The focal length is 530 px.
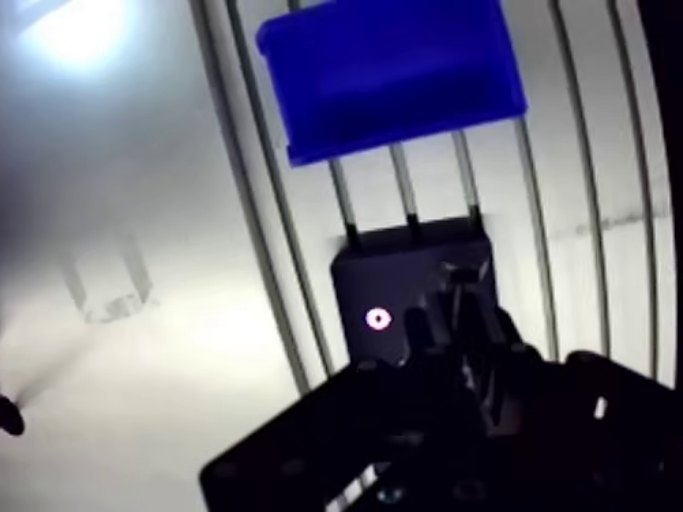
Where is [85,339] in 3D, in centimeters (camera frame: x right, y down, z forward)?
(-25.9, 8.4, 47.8)

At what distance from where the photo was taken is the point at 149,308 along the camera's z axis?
17.96 inches

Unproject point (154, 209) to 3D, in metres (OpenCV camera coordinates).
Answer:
(-0.160, -0.040, 0.429)

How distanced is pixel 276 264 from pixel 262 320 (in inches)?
1.96

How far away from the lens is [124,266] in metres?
0.448

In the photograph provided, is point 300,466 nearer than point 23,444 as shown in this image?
Yes

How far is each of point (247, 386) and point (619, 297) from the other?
34.2cm

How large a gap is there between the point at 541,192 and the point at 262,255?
0.234 metres

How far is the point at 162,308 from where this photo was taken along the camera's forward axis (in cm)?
45.4

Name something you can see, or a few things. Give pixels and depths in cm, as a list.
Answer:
- bolt (379, 319): 43.1 cm
- black tray (386, 273): 41.0 cm

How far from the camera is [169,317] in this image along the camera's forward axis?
45.6 cm

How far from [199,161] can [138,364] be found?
210mm

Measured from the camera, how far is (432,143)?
0.396 metres

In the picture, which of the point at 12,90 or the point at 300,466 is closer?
the point at 300,466

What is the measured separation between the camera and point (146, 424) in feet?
1.626

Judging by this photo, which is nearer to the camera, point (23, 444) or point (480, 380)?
point (480, 380)

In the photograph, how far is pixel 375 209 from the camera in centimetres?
41.6

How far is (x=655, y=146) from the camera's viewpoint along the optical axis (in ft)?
1.207
